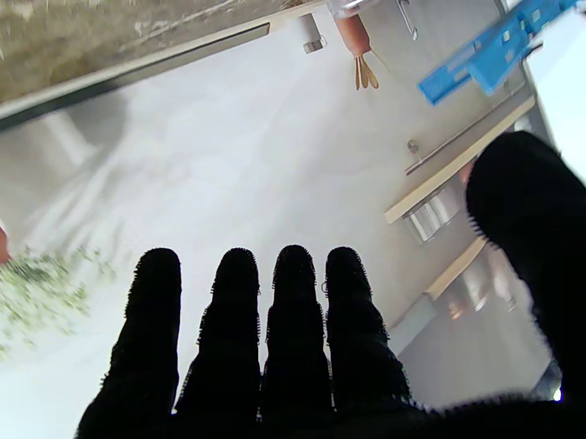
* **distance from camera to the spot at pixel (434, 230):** 764 millimeters
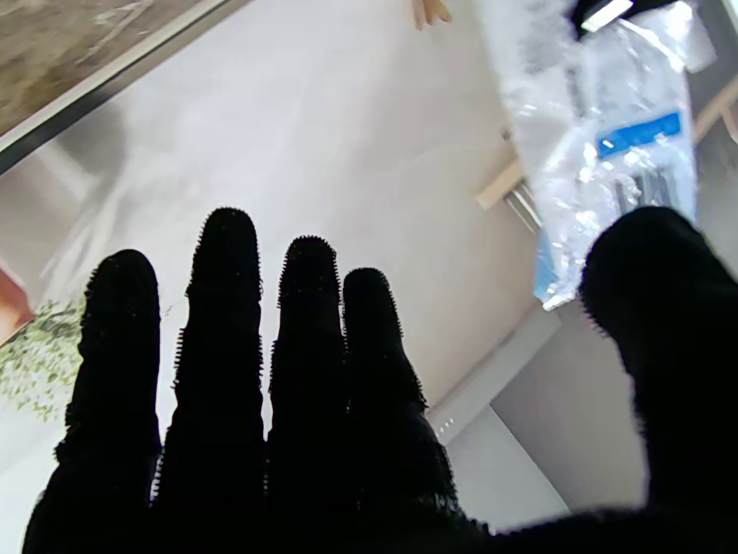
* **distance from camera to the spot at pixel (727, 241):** 906 millimeters
